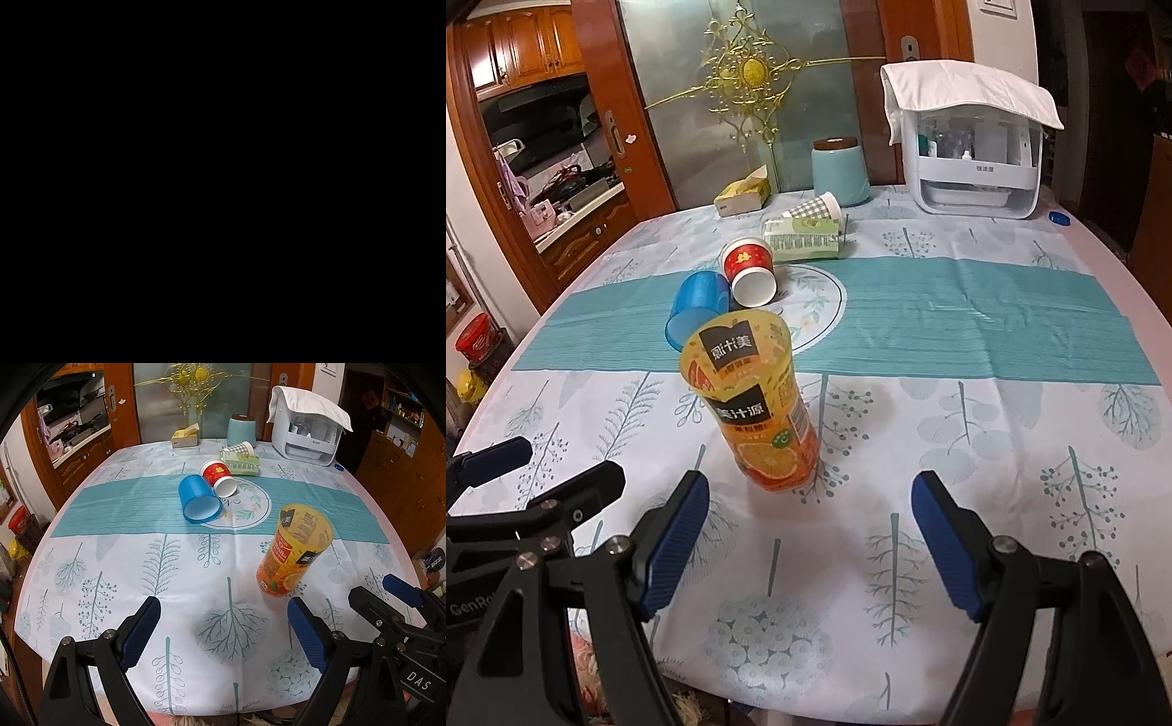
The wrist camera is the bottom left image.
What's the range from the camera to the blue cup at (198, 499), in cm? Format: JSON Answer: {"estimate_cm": 28.5}
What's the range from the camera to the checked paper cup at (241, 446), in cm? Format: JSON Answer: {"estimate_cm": 43.8}
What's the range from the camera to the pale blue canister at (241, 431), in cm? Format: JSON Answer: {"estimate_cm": 50.8}
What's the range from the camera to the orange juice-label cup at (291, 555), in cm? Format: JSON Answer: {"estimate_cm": 16.3}
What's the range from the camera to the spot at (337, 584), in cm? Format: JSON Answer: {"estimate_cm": 25.5}
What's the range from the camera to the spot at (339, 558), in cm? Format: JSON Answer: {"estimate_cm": 29.1}
